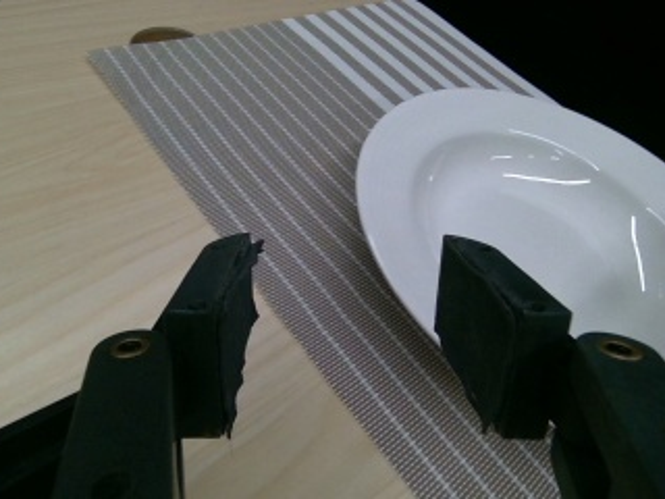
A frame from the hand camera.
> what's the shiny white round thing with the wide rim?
it's a white plate with a sunken middle, kind of like a shallow bowl.
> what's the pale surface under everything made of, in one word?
wood
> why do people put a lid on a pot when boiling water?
a lid keeps the heat in so the water boils faster.
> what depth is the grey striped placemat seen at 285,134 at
Approx. 27.5 centimeters.
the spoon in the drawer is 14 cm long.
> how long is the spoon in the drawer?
the spoon in the drawer is 14 cm long.
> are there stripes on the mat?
yes, the mat has light stripes running along it.
